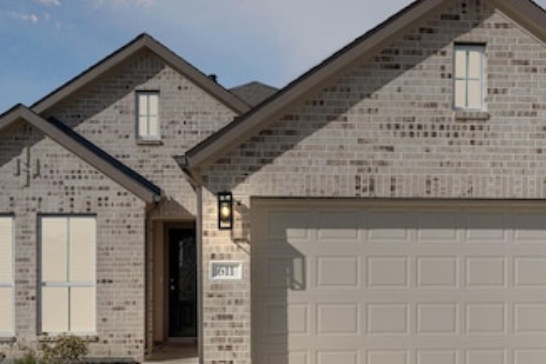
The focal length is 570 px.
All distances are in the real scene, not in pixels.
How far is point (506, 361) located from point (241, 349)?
3.86m

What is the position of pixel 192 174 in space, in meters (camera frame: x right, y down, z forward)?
(-1.12, -0.10, 8.09)

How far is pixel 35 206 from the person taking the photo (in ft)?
35.6

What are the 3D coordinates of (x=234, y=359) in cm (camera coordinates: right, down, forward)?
(-52, 242, 765)

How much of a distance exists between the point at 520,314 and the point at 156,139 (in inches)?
327

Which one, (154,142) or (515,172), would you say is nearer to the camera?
(515,172)

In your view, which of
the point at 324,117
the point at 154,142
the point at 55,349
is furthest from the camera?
the point at 154,142

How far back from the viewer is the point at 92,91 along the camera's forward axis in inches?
514

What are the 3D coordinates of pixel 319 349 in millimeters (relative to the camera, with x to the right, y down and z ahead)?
(663, 2379, 7964)

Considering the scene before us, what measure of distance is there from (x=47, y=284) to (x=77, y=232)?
111 cm

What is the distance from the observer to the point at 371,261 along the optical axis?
810 centimetres

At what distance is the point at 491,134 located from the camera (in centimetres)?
804

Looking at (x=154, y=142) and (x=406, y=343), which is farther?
(x=154, y=142)

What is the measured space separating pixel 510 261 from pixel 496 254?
218mm

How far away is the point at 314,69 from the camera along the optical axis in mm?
7891

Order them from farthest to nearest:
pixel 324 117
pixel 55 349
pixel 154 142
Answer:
pixel 154 142, pixel 55 349, pixel 324 117

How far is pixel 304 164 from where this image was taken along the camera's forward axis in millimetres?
7926

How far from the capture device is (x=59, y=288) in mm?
10773

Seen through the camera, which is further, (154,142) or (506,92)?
(154,142)

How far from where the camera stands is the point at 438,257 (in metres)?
8.16

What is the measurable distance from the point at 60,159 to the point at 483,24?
7.73m

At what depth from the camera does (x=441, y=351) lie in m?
8.04

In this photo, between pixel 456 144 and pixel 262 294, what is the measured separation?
3443 mm
